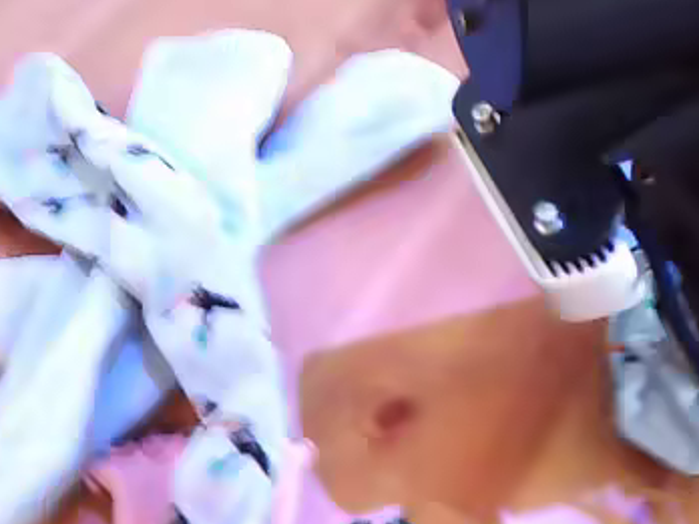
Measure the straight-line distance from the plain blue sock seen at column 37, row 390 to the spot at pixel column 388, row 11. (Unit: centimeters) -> Somewhere around 25.5 centimeters.
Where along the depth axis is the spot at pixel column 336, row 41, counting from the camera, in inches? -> I'd estimate 17.4 inches.
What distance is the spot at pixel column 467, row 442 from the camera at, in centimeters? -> Maybe 33.3 centimeters.
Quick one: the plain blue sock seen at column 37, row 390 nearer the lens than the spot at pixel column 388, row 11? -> yes
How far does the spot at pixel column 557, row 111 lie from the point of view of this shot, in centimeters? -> Somewhere near 22.2 centimeters.
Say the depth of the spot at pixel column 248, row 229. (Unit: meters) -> Somewhere near 0.337 meters.
